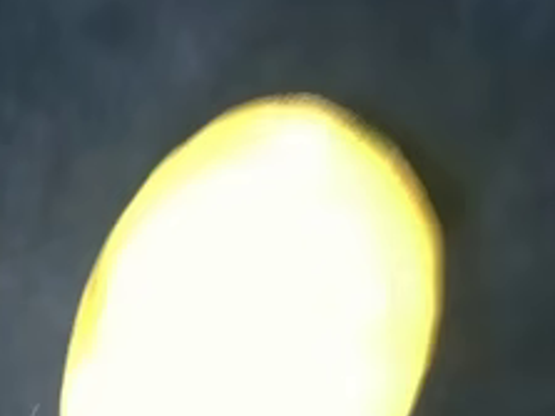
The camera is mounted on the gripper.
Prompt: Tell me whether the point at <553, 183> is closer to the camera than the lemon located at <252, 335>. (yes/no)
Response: no

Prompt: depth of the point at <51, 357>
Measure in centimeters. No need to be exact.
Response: roughly 17 cm

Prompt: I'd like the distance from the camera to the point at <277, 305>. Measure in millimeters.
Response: roughly 122 mm

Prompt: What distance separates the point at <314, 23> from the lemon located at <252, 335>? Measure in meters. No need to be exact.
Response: roughly 0.06 m

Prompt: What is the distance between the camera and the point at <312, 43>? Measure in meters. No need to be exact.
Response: roughly 0.15 m

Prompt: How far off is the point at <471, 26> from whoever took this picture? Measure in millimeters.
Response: roughly 147 mm

